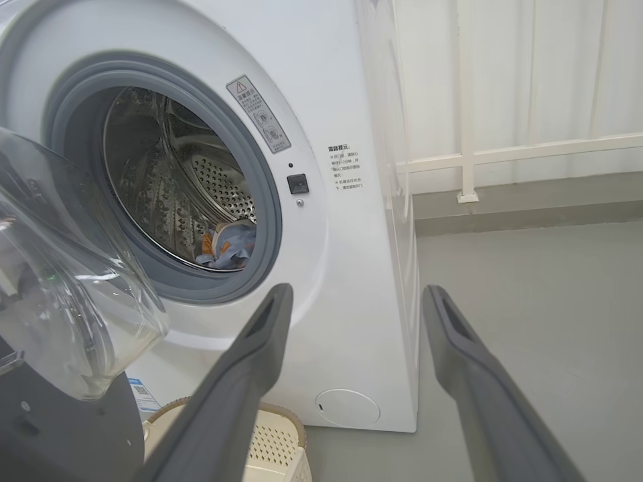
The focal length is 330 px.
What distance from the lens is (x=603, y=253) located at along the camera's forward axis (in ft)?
2.501

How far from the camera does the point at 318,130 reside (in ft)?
0.998

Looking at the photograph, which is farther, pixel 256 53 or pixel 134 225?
pixel 134 225

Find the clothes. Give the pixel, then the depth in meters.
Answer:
(231, 244), 0.569 meters

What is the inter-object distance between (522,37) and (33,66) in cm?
102.1

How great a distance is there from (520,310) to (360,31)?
0.668 m

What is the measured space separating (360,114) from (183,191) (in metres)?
0.546

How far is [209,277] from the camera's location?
527mm

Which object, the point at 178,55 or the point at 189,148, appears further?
the point at 189,148

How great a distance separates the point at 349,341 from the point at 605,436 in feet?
1.308

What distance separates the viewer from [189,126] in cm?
67.0

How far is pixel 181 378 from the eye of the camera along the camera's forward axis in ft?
1.859

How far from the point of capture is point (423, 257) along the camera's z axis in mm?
939

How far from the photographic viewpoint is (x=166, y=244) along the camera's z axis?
58.3cm

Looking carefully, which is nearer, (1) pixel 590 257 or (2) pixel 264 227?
(2) pixel 264 227

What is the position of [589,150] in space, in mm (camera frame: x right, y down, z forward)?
(766, -259, 862)

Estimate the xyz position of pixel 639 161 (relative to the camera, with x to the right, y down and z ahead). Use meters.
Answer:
(0.982, -0.249, 0.905)

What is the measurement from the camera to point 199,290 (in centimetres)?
48.8
